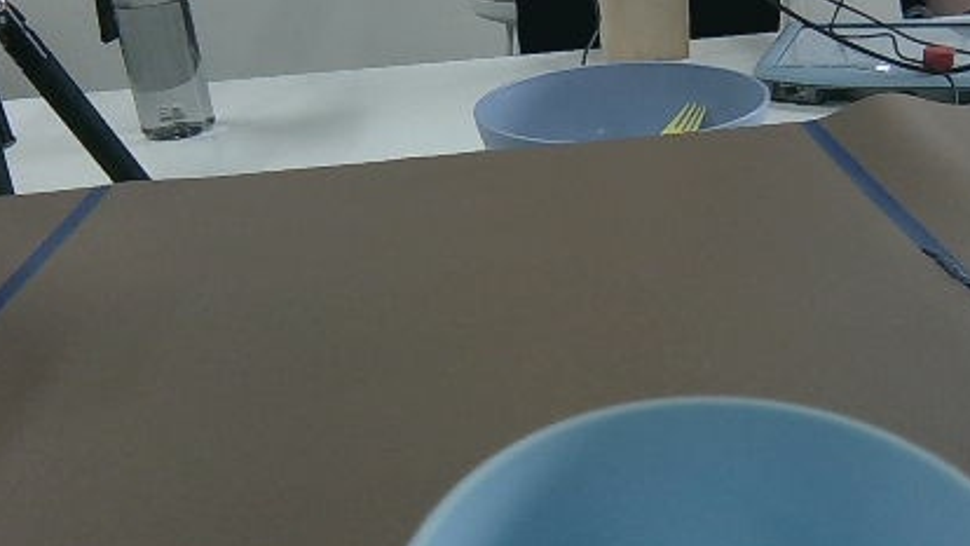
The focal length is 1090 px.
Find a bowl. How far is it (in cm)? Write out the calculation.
Pixel: (603, 99)
Edges: (474, 113), (765, 88)
Size in pixels = √((765 - 474)² + (113 - 88)²) = 292 px
Actual size ≈ 19.7 cm
Depth = focal length × actual size / size in pixels = 1090 × 19.7 / 292 = 73.5 cm
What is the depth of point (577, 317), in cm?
42.8
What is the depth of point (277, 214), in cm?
55.0
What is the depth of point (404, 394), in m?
0.38
